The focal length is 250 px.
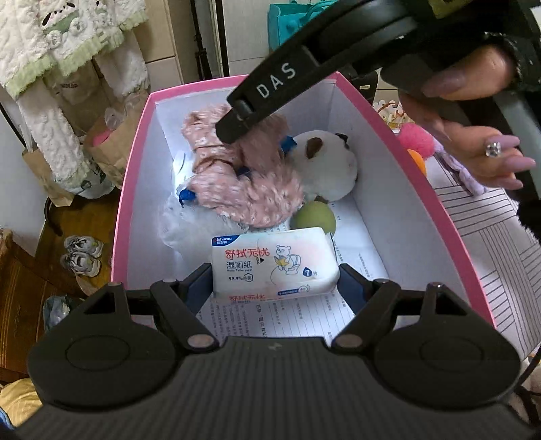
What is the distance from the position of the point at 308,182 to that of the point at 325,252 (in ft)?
0.321

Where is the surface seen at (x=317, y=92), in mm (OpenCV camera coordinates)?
(49, -128, 254)

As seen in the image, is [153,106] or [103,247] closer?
[153,106]

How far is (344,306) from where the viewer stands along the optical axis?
20.6cm

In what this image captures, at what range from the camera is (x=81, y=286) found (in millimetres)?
754

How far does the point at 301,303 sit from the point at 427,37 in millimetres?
207

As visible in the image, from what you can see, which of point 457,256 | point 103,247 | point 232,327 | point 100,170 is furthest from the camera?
point 103,247

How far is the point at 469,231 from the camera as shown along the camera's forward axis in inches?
9.90

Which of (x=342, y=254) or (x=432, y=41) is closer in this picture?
(x=432, y=41)

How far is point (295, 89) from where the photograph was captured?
83 millimetres

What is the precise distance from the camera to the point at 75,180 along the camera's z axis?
0.565 m

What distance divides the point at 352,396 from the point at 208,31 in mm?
1228

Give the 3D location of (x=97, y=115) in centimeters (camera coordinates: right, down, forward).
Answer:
(-79.3, -41.9, 87.9)

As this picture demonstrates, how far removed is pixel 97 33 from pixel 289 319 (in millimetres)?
792

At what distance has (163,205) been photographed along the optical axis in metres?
0.224

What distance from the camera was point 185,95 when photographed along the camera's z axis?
230mm

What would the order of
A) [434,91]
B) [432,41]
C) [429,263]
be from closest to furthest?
[432,41] → [434,91] → [429,263]

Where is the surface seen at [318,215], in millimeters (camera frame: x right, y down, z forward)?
(40, 6, 220)

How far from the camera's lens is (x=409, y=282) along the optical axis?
18.1cm

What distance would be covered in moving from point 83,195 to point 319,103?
103.0 centimetres

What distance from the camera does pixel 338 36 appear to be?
62 mm

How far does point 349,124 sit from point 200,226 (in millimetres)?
175

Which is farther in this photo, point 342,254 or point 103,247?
point 103,247
